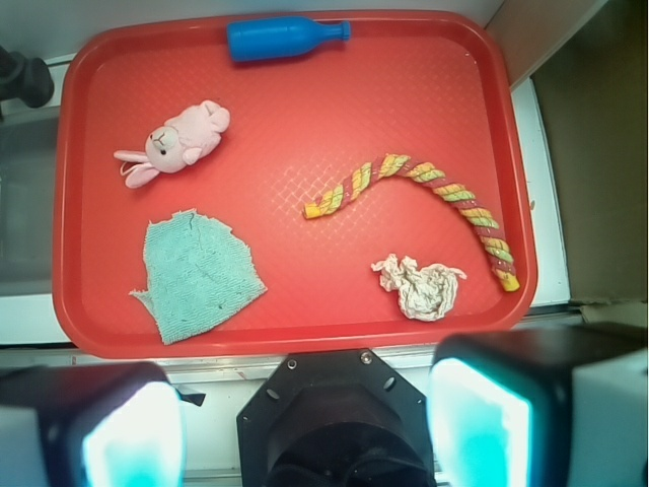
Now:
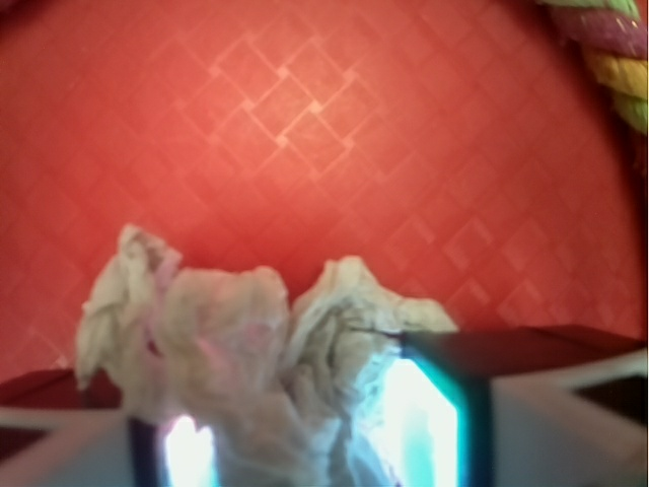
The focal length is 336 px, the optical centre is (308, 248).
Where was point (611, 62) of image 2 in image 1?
[467, 211]
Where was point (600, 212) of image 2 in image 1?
[473, 242]
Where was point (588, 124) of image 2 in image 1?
[466, 223]
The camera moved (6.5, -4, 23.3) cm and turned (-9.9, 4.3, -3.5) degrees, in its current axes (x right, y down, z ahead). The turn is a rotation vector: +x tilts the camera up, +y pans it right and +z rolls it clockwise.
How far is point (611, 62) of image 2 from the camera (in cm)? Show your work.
In image 1: (467, 211)
Lens distortion: too large to triangulate
Depth ≈ 5.2 cm
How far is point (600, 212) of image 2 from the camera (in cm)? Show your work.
In image 1: (473, 242)
Lens distortion: too large to triangulate
Depth ≈ 6.4 cm
